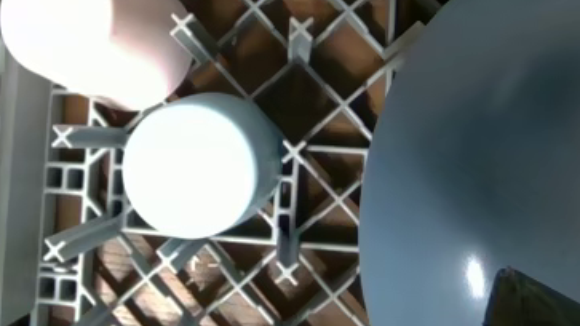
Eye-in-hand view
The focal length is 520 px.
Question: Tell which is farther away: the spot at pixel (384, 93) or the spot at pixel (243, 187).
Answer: The spot at pixel (384, 93), by depth.

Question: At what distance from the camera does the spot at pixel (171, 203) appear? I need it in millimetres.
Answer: That's 210 mm.

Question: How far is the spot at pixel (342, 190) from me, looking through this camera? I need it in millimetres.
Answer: Roughly 305 mm.

